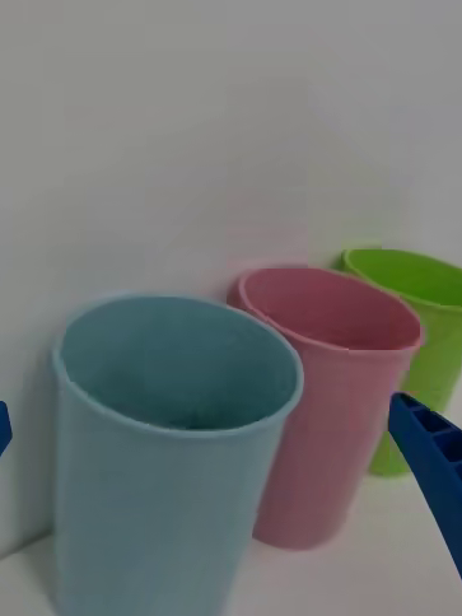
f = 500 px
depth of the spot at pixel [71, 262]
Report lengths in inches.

It's about 13.8 in away.

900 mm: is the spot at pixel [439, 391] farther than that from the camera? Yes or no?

No.

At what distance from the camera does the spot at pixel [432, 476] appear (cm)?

The camera is 12.5 cm from the spot at pixel [432, 476].

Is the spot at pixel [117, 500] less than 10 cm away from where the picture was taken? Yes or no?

No.

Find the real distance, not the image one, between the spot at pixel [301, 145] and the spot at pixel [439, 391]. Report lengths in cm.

Somewhere around 29.9 cm.

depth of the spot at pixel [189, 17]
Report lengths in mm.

That's 333 mm.

